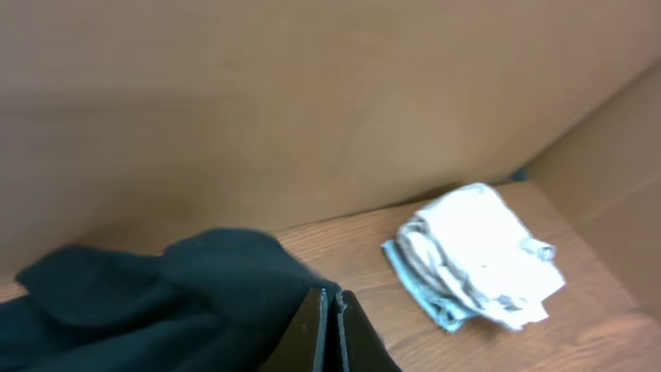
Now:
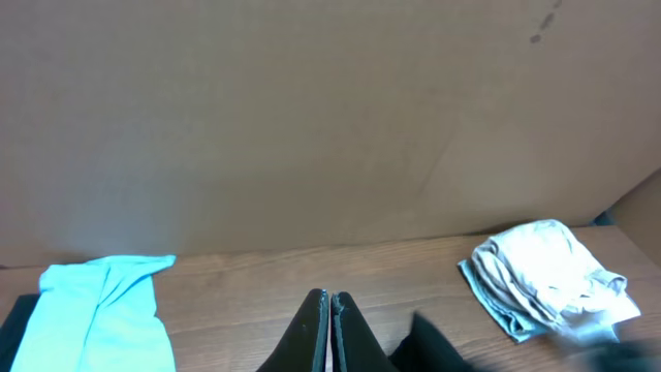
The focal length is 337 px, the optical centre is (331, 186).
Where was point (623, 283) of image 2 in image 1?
[550, 252]
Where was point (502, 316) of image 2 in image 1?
[431, 305]
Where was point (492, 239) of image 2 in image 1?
[419, 214]
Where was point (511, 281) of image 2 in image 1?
[442, 264]
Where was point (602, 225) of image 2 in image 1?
[518, 181]
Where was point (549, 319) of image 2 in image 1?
[482, 307]
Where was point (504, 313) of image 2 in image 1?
[433, 301]
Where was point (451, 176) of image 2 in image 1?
[374, 145]
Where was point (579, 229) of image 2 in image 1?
[499, 188]
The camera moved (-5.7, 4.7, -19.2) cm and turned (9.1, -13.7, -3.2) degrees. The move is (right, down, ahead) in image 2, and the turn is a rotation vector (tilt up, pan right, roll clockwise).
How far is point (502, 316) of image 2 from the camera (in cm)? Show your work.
Match in image 1: (431, 305)
Lens distortion: small
Without the rotation = (431, 305) rotated by (-9.1, 13.7, 3.2) degrees = (530, 397)
Disparity in y = 397 - 316 = 81 px
Pixels from centre = 397 - 186 = 211 px
Depth = (focal length · move down - pixels from centre · move ahead) / disparity = (337 · 4.7 - 211 · (-19.2)) / 81 = (1583.9 - (-4051.2)) / 81 = 5635.1 / 81 = 69.6 cm
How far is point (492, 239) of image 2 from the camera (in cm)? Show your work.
Match in image 1: (419, 214)
Lens distortion: small
Without the rotation = (419, 214) rotated by (-9.1, 13.7, 3.2) degrees = (513, 283)
Disparity in y = 283 - 239 = 44 px
Pixels from centre = 283 - 186 = 97 px
Depth = (focal length · move down - pixels from centre · move ahead) / disparity = (337 · 4.7 - 97 · (-19.2)) / 44 = (1583.9 - (-1862.4)) / 44 = 3446.3 / 44 = 78.3 cm
